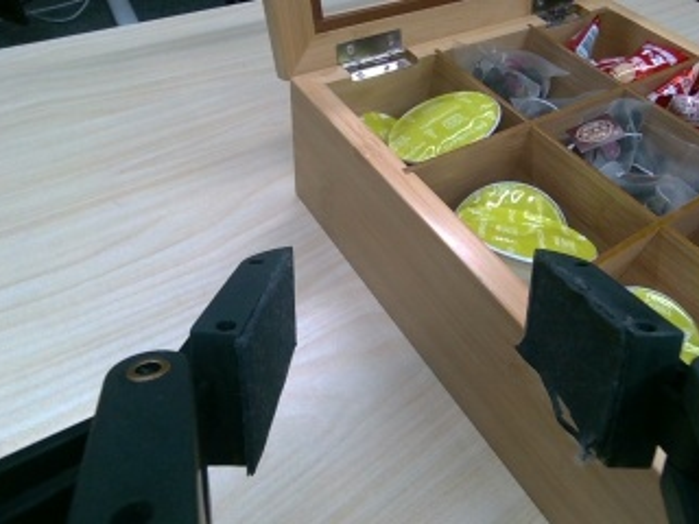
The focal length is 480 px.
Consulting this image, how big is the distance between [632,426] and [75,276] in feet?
0.804

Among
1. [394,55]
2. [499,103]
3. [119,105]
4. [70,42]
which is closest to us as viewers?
[499,103]

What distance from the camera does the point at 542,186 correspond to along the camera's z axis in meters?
0.213

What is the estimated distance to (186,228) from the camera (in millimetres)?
261

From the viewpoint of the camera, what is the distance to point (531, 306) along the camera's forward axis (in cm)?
10.4

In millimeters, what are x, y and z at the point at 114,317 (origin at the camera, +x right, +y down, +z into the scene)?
(-109, 26, 225)

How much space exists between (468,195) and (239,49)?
0.853ft

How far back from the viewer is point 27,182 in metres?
0.278

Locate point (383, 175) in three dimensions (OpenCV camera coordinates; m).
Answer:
(0.013, -0.033, 0.183)

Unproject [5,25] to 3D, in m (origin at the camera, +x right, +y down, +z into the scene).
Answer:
(-1.128, -0.779, 1.608)

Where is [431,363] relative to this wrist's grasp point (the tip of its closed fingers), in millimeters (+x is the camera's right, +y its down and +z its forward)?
(21, 38, 96)

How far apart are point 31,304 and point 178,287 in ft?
0.215

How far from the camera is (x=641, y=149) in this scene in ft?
0.727

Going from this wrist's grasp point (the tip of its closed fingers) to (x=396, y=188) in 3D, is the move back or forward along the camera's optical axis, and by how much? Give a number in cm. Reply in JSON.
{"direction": "forward", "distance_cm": 6.6}

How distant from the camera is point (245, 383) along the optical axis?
0.238 ft

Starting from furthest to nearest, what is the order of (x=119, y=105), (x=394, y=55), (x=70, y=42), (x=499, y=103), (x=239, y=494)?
(x=70, y=42), (x=119, y=105), (x=394, y=55), (x=499, y=103), (x=239, y=494)

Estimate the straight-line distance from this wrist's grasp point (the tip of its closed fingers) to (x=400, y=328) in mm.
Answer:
113

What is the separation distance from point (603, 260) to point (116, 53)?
371 millimetres

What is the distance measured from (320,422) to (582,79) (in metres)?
0.220

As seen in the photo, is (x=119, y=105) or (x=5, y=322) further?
(x=119, y=105)

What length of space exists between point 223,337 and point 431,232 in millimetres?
110

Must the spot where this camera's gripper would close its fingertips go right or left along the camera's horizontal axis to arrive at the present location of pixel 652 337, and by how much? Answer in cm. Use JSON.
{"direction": "right", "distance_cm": 3.0}

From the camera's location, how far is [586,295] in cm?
8.0

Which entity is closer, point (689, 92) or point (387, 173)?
point (387, 173)

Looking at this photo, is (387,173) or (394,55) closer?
(387,173)

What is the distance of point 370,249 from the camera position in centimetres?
21.9

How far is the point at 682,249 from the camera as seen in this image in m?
0.167
